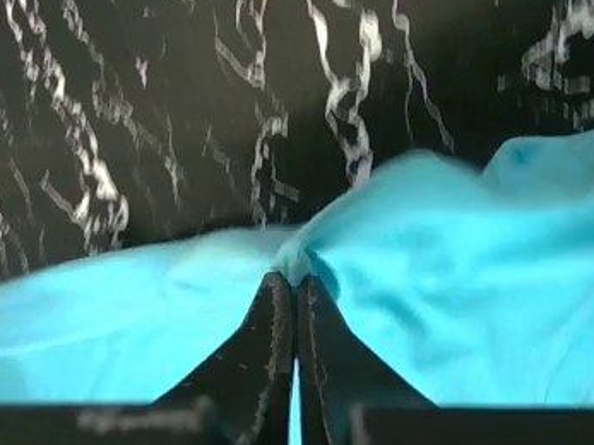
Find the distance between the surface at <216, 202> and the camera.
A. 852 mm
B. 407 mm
B
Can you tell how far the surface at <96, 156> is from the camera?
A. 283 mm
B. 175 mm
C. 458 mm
C
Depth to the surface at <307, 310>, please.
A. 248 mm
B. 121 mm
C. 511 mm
B
